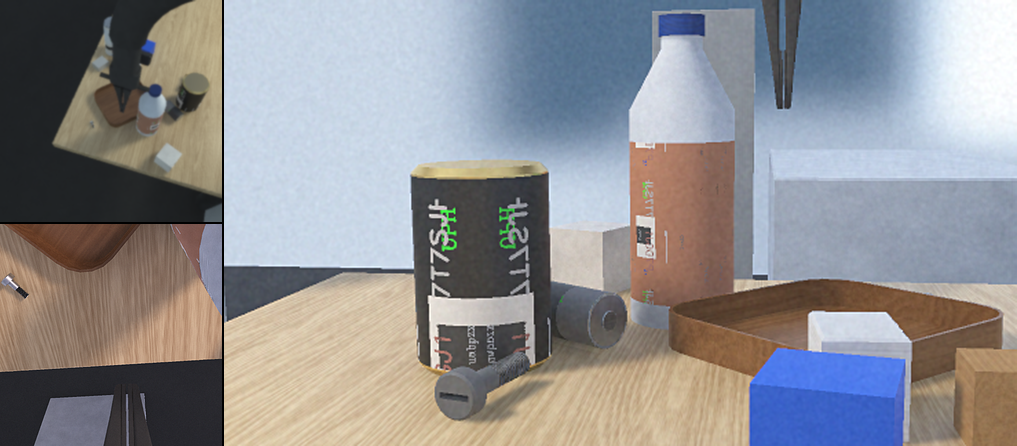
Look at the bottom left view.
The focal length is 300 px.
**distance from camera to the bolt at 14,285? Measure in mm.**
I'd say 243 mm.

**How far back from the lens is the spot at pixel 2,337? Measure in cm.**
I'd estimate 28.0 cm.

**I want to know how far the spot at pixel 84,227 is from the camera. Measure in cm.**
Close to 22.2 cm.

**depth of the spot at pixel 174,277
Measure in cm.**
It's about 23.9 cm away.

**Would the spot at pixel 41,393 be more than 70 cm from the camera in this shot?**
yep

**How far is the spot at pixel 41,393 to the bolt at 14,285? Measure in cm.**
Straight line: 122.1 cm.

